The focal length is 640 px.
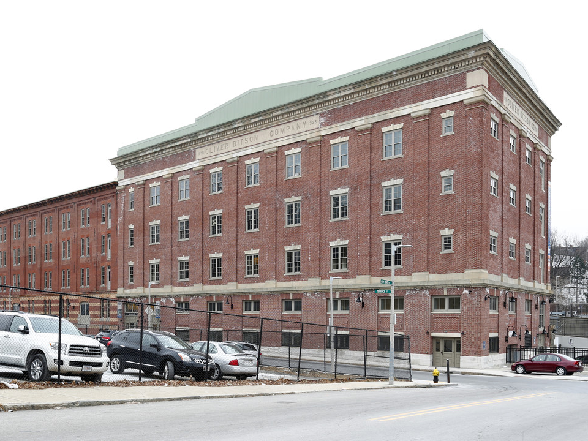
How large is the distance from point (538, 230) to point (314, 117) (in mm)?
21156

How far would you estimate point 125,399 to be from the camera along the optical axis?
51.4 feet

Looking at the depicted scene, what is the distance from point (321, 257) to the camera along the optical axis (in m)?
50.4

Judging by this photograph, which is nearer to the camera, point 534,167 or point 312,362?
point 312,362

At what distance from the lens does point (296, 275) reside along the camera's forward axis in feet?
171

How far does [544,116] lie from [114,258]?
47215 millimetres

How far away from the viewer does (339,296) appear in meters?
48.8

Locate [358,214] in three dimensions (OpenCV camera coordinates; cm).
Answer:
(490, -49, 4834)

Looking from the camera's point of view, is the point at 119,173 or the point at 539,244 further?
the point at 119,173

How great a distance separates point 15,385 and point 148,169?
52.5 metres

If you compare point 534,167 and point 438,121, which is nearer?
point 438,121

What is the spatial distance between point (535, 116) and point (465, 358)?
22.8 meters

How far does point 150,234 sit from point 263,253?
1666cm

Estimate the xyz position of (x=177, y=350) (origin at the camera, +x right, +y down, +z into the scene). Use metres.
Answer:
(-4.11, 4.56, 22.29)

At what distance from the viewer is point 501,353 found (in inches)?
1759

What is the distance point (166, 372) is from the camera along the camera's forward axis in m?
22.1

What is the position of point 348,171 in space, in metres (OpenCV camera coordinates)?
(4.25, -3.83, 49.42)

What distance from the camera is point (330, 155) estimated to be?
50.8 m

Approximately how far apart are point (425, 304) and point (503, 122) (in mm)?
14462

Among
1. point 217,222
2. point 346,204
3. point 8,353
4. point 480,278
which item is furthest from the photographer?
point 217,222

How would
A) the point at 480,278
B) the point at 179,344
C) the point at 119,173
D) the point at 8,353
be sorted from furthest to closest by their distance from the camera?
the point at 119,173, the point at 480,278, the point at 179,344, the point at 8,353

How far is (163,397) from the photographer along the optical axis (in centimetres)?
1672

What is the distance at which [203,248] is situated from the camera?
59948 millimetres
